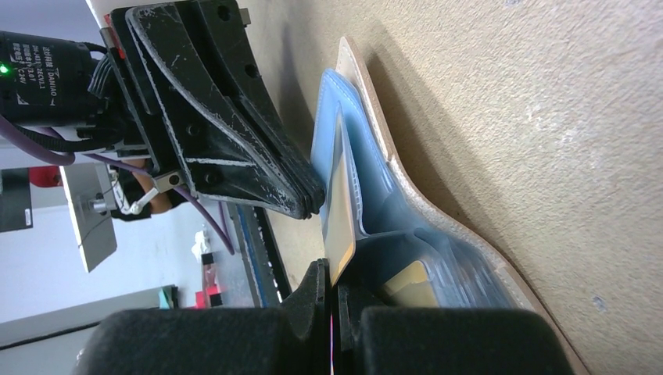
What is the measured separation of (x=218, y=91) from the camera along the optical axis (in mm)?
166

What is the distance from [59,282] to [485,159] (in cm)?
354.6

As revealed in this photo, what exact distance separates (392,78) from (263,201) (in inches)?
3.55

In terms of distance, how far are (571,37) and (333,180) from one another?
0.10m

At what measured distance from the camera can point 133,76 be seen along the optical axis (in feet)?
0.56

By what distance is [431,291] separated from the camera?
113 mm

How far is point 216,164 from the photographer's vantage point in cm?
19.6

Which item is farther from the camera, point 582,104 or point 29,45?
point 29,45

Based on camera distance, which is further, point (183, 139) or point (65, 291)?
point (65, 291)

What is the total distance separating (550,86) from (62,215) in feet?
12.27

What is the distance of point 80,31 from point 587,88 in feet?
2.53

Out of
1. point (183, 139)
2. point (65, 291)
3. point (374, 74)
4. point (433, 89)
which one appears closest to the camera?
point (433, 89)

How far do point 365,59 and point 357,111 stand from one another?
3.1cm

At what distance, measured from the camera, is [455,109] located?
10.2 cm

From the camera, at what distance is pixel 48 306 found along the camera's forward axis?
2613mm

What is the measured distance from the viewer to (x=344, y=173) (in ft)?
0.42

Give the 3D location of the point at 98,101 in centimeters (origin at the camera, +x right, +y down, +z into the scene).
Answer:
(-15.4, -5.7, 21.5)

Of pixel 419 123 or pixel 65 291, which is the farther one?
pixel 65 291

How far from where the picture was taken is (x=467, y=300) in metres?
0.10

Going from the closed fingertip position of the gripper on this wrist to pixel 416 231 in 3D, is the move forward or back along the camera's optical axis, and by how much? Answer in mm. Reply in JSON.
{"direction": "back", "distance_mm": 34}

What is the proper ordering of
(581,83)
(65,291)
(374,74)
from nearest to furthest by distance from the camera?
(581,83) → (374,74) → (65,291)

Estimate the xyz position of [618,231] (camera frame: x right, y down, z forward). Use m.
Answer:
(0.057, 0.008, 0.068)

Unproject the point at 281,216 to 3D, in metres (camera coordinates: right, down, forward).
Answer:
(-0.048, 0.022, 0.290)

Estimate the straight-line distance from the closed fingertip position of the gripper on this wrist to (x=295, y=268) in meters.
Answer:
0.13

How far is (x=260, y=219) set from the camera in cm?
36.1

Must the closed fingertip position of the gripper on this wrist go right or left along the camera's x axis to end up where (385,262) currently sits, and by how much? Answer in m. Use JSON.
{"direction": "right", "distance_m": 0.020}

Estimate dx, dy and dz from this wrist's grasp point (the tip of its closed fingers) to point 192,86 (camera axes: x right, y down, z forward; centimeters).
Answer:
(-6.7, -8.6, 1.5)
